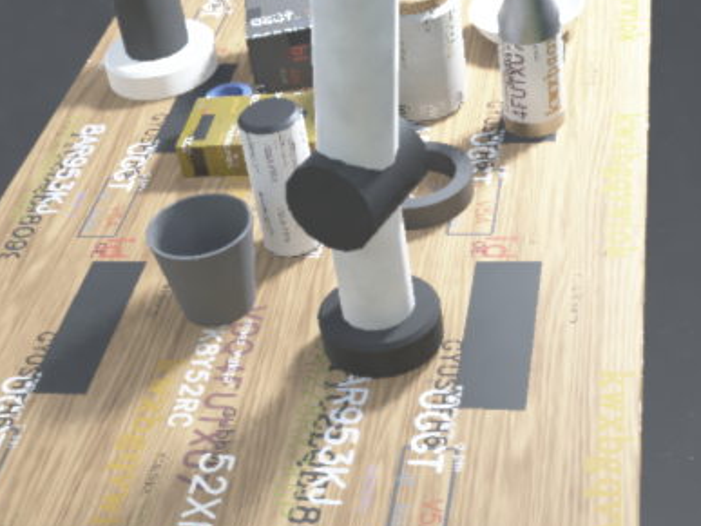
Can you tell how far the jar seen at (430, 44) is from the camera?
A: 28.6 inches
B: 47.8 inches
B
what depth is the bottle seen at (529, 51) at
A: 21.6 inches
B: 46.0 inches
B
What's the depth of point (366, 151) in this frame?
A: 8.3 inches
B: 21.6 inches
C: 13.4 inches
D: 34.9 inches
D
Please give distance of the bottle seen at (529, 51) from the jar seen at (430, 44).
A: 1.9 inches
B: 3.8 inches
B
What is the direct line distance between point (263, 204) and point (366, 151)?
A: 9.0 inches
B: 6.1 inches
A
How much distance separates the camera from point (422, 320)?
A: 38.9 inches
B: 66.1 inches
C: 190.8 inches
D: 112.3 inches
A
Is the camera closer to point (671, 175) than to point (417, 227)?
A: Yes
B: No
B
